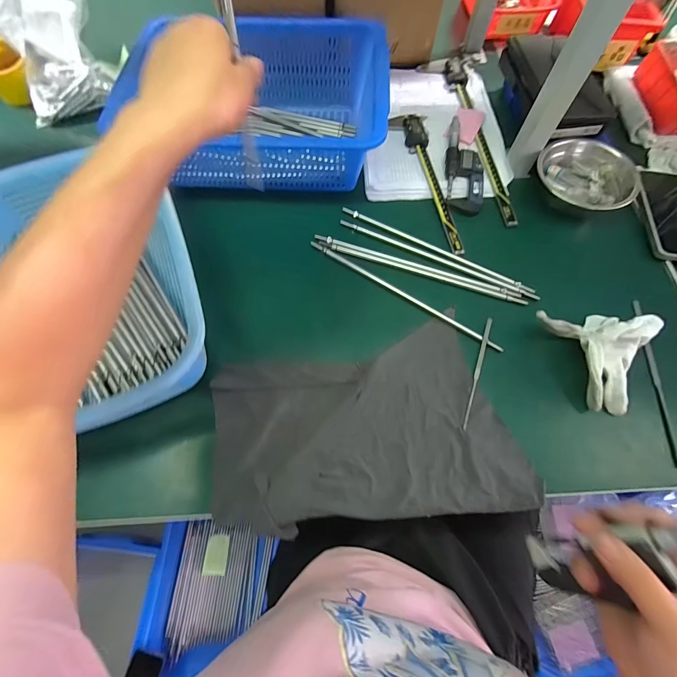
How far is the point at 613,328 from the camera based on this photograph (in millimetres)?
357

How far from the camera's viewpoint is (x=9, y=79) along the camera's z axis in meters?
0.527

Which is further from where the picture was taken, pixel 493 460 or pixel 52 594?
pixel 493 460

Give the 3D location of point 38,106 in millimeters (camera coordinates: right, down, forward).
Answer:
(-480, -371, 533)

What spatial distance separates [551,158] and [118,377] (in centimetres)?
61.7

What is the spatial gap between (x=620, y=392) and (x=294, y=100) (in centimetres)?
62.8

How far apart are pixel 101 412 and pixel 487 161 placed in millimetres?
585

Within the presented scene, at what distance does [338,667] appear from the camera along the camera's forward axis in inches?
7.68

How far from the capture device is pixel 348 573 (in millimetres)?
386

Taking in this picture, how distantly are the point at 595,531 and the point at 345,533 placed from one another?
324 mm

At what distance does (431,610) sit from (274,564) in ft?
0.827

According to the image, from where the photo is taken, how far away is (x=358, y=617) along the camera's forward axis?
0.762 ft

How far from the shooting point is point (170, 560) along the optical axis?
0.848 metres

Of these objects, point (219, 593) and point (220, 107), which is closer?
point (220, 107)

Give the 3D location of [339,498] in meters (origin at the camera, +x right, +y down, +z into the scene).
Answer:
(0.001, 0.161, 0.335)

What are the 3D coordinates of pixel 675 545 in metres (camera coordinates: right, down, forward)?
(0.207, 0.127, 0.205)

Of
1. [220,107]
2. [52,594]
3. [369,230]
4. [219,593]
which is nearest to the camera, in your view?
[52,594]

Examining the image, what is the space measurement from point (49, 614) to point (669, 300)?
0.635 meters

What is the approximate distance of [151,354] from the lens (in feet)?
1.196

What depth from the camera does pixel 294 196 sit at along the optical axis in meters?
0.501

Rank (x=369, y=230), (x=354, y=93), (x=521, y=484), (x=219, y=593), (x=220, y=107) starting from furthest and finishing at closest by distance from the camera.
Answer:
(x=219, y=593)
(x=354, y=93)
(x=369, y=230)
(x=521, y=484)
(x=220, y=107)

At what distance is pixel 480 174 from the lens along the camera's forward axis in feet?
1.592

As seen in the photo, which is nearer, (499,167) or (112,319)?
(112,319)
